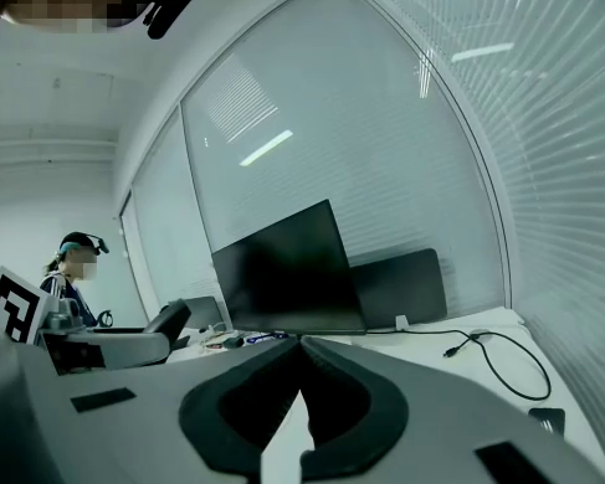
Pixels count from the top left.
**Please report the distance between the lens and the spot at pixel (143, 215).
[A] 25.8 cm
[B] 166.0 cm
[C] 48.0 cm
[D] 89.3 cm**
[B]

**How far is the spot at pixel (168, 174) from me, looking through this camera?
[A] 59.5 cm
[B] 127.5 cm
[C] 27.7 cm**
[B]

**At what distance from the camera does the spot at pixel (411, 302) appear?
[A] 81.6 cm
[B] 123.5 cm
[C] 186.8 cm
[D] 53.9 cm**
[D]

